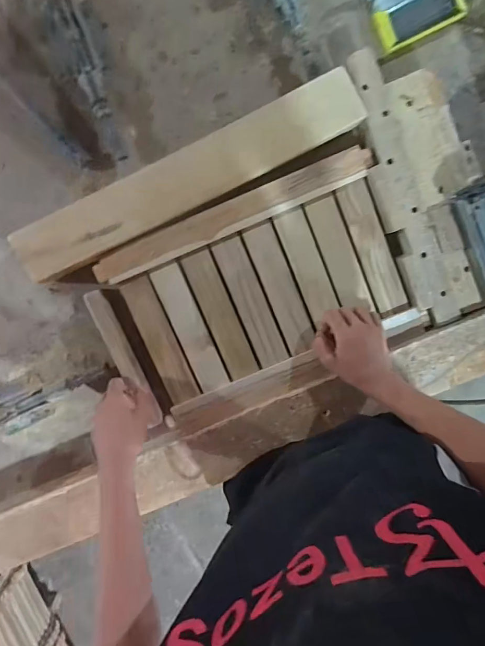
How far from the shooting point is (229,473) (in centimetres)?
62.1

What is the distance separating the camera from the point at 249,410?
0.609m

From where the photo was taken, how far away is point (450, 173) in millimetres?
568

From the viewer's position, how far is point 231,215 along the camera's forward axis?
568 mm

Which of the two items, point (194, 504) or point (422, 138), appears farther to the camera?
point (194, 504)

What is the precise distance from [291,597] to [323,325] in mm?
394

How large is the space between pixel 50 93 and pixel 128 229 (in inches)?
9.20

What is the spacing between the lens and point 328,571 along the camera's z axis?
0.261m

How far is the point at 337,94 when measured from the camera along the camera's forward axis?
524 mm

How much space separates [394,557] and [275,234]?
437mm

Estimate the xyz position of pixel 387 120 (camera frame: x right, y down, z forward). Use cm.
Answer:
(20.8, -29.1, 54.8)

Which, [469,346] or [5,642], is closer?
[469,346]

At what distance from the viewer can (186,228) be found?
566mm

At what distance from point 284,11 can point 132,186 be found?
0.328m

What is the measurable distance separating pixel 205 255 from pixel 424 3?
1.572 ft

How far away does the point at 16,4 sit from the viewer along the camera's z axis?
0.543 meters

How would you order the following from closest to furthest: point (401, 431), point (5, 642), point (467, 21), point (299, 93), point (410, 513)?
point (410, 513)
point (401, 431)
point (299, 93)
point (467, 21)
point (5, 642)

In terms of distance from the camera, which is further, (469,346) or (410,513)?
(469,346)

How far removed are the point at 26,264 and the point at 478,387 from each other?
58.03 inches

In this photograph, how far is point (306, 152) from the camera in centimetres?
55.3

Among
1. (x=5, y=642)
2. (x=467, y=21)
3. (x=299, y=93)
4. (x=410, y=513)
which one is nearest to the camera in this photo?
(x=410, y=513)

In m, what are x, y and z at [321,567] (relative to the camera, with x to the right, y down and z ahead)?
(0.054, 0.167, 0.268)

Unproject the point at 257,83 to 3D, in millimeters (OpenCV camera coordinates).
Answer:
(22, -358, 568)
